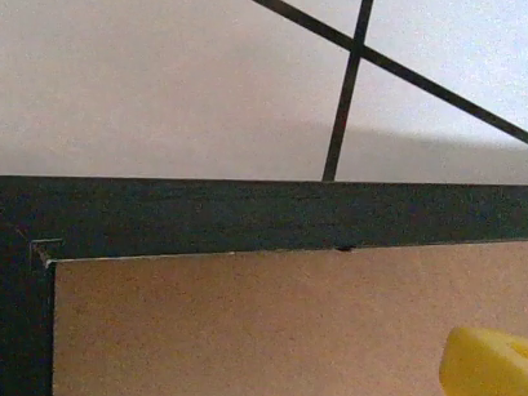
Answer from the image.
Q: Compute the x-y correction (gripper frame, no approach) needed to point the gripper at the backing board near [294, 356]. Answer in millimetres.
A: right by 26mm; down by 31mm
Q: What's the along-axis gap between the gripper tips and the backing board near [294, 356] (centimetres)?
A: around 2.8cm
